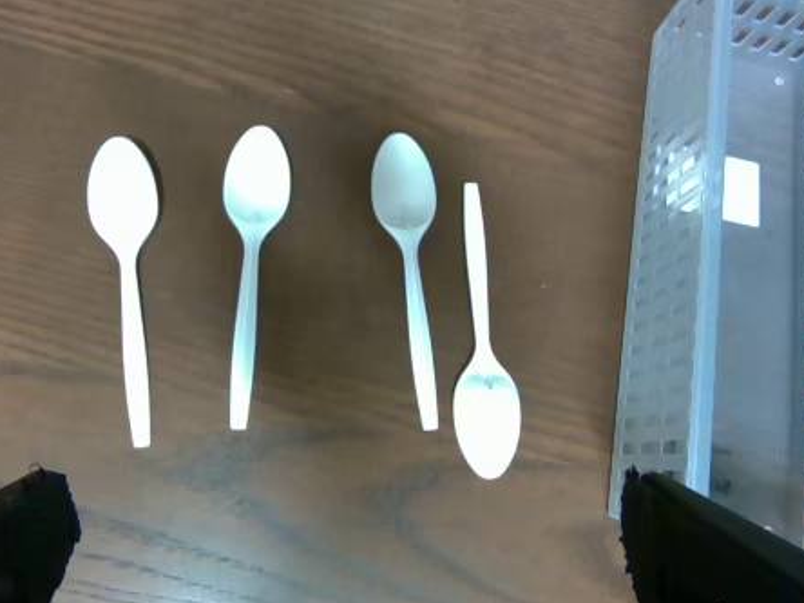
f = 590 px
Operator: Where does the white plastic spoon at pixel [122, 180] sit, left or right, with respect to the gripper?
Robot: left
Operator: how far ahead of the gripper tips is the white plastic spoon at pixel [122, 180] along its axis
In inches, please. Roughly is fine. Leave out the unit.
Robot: 10
